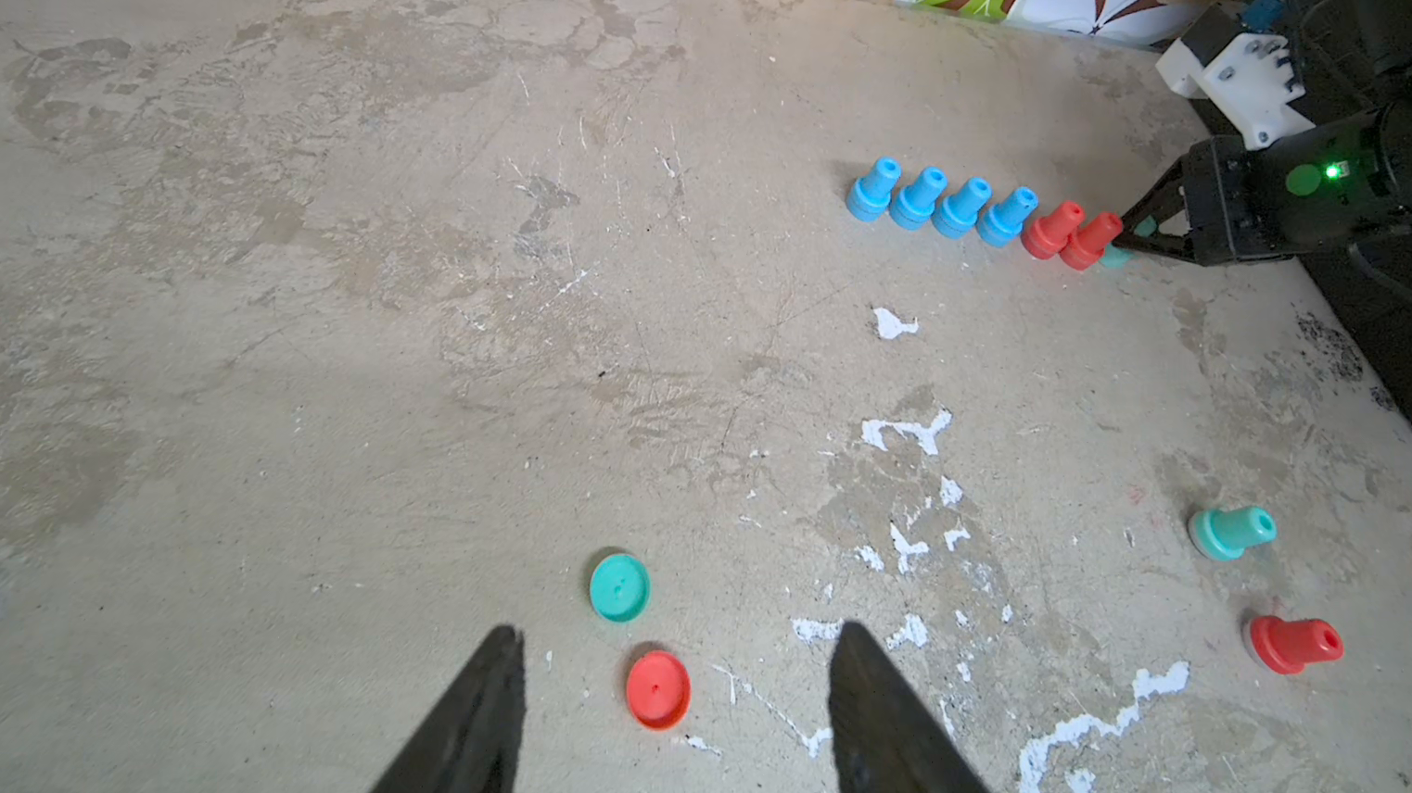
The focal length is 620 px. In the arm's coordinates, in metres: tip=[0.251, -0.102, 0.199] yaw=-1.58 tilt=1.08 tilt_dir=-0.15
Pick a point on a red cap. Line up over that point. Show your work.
Red cap: pixel (657, 689)
Where the gripper would land: (566, 722)
Gap right in the picture ≈ 0.037 m
Gap up in the picture ≈ 0.010 m
Picture right, in the arm's axes = (cos(yaw), sin(yaw)) = (cos(-1.58), sin(-1.58)) = (-0.009, -1.000)
Picture up, in the arm's axes = (-sin(yaw), cos(yaw)) = (1.000, -0.009)
Move = gap right × picture right + gap up × picture up = 0.037 × (-0.009, -1.000) + 0.010 × (1.000, -0.009) = (0.010, -0.037) m
Goal = tip + move = (0.251, -0.102) + (0.010, -0.037) = (0.261, -0.139) m
Length of the move = √(0.010² + (-0.037)²) = 0.038 m
Lined up before the move (within 0.02 m)? 0.038 ≥ 0.02, so no
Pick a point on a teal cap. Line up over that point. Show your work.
Teal cap: pixel (620, 577)
Where the gripper would land: (566, 722)
Gap right in the picture ≈ 0.019 m
Gap up in the picture ≈ 0.050 m
Picture right, in the arm's axes = (cos(yaw), sin(yaw)) = (cos(-1.58), sin(-1.58)) = (-0.009, -1.000)
Picture up, in the arm's axes = (-sin(yaw), cos(yaw)) = (1.000, -0.009)
Move = gap right × picture right + gap up × picture up = 0.019 × (-0.009, -1.000) + 0.050 × (1.000, -0.009) = (0.050, -0.019) m
Goal = tip + move = (0.251, -0.102) + (0.050, -0.019) = (0.301, -0.121) m
Length of the move = √(0.050² + (-0.019)²) = 0.053 m
Lined up before the move (within 0.02 m)? 0.053 ≥ 0.02, so no
